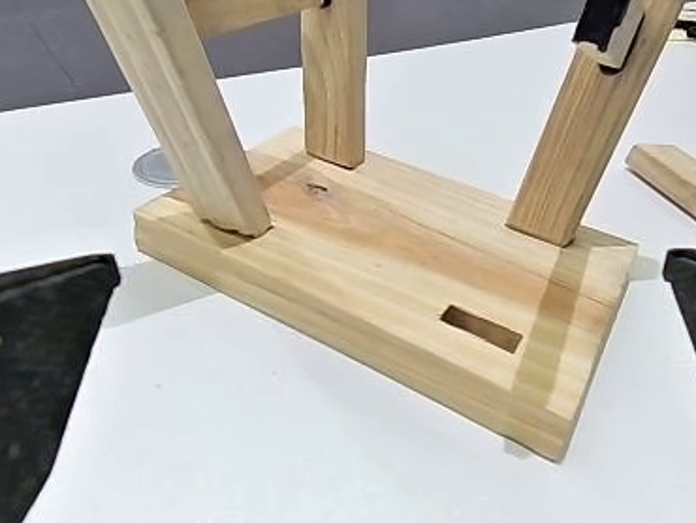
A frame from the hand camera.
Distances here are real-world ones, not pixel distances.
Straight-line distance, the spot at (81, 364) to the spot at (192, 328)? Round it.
About 18 centimetres
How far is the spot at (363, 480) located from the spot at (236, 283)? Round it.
About 12 centimetres
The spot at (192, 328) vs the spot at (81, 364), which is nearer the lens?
The spot at (81, 364)
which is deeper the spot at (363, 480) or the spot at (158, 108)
The spot at (158, 108)
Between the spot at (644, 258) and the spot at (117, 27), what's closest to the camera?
The spot at (117, 27)
